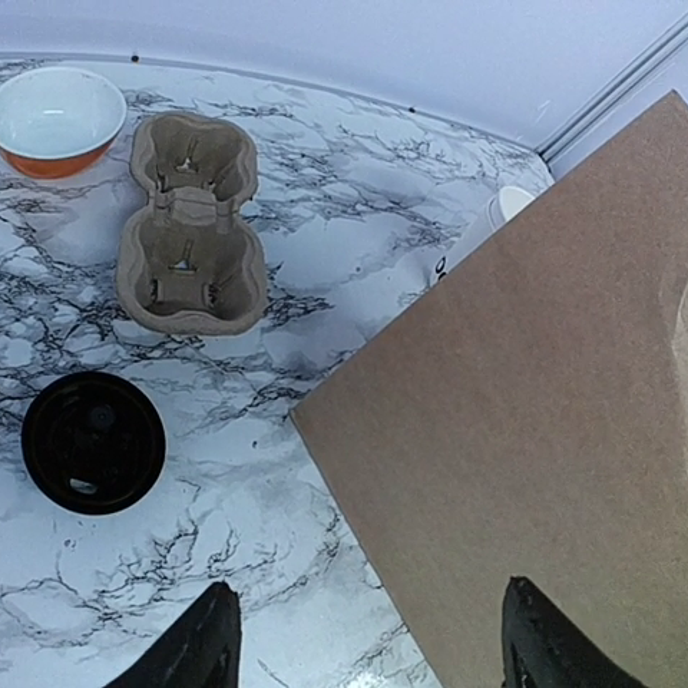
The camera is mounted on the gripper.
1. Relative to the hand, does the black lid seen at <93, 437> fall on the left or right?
left
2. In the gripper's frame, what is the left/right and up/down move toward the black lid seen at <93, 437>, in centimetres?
17.2 to the left / 7.2 down
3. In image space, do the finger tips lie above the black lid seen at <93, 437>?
no
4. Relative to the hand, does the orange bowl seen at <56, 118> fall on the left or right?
left
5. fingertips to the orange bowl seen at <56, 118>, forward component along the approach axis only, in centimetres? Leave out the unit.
31.1
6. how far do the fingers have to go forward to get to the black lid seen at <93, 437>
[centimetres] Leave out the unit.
15.8
